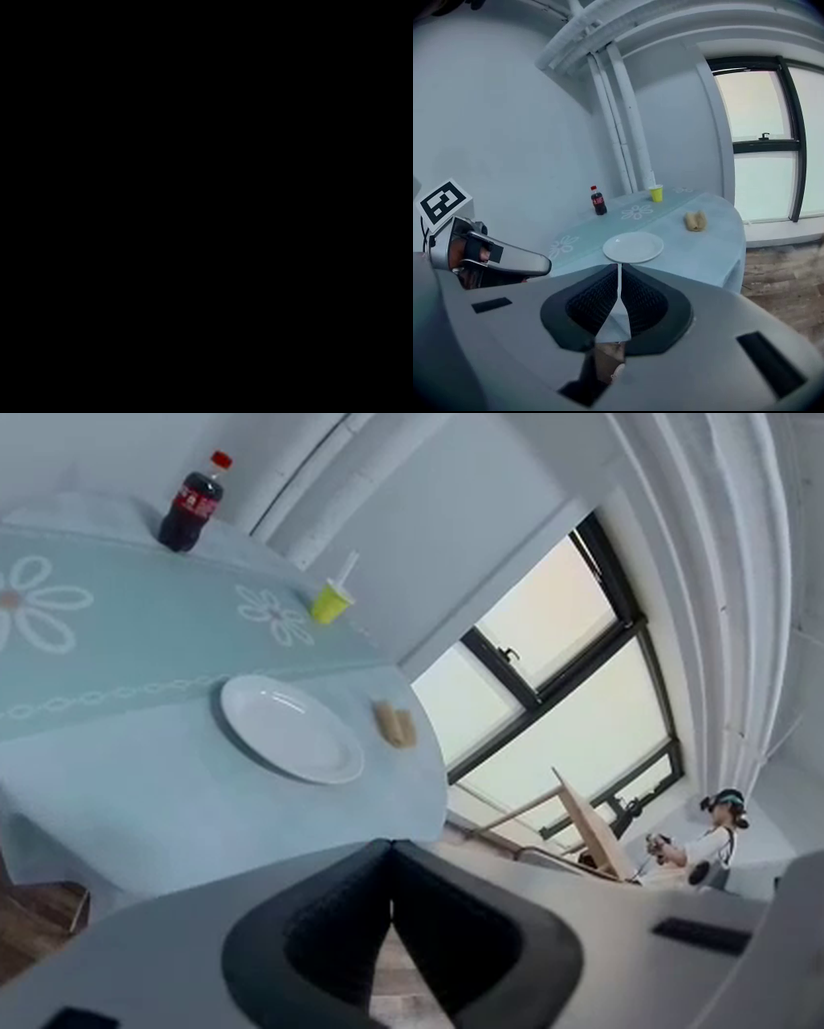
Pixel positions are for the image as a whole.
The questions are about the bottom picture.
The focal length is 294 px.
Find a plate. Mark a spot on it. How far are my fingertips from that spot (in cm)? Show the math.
Where the fingertips would meet: pixel (400, 837), depth ≈ 11.0 cm
Plate: pixel (290, 729), depth ≈ 30.7 cm
Ahead = object depth − fingertip depth = 30.7 − 11.0 = 19.7 cm
Right of the fingertips ≈ -10.4 cm
Down from the fingertips ≈ -2.3 cm
Straight-line distance = √(ahead² + right² + down²) = √(19.7² + (-10.4)² + (-2.3)²) = 22.4 cm
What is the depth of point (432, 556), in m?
0.97
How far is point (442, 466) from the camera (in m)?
0.79
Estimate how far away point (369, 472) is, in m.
0.64
